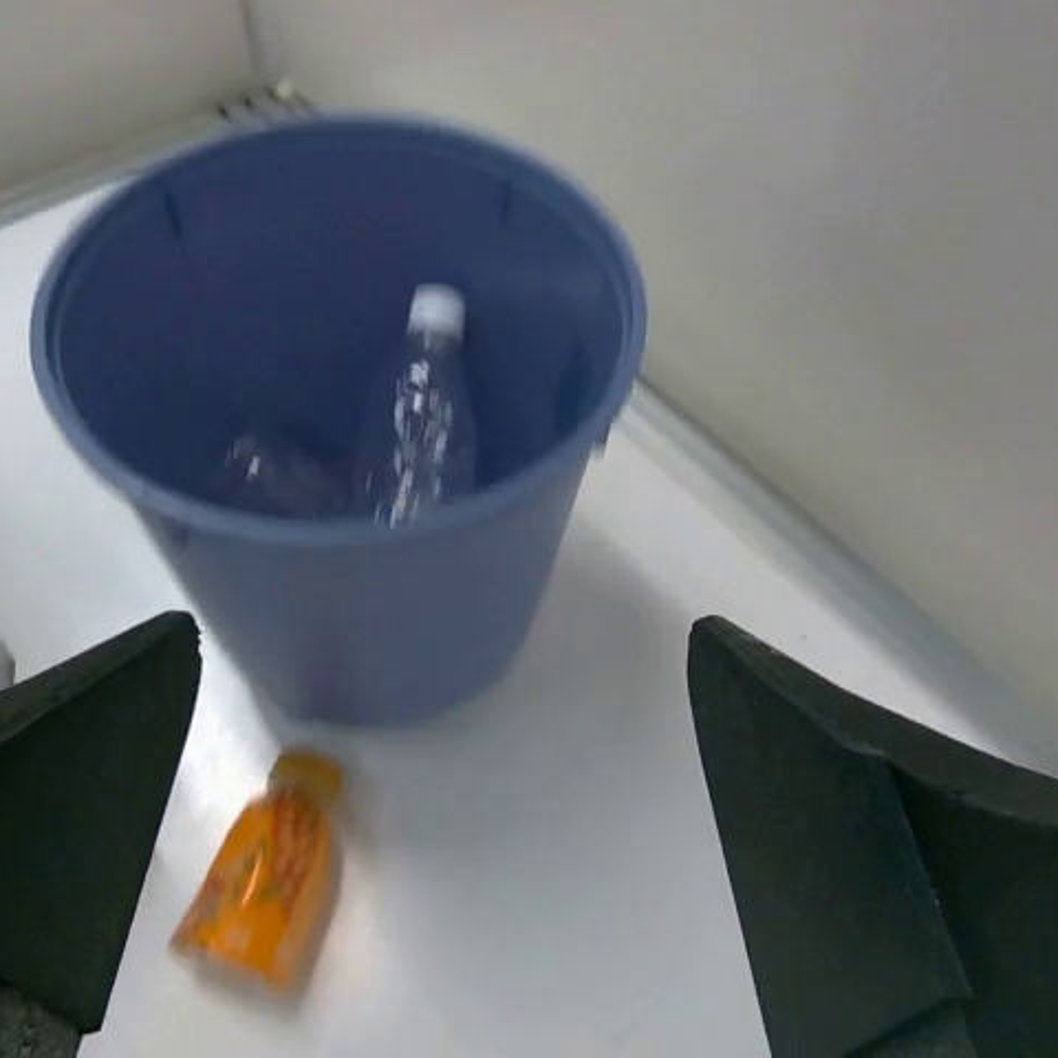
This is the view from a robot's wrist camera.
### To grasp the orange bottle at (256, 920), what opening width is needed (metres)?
Something like 0.064 metres.

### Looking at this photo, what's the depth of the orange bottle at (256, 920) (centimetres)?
Roughly 41.2 centimetres.

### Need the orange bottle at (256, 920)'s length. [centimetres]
11.4 centimetres or so.

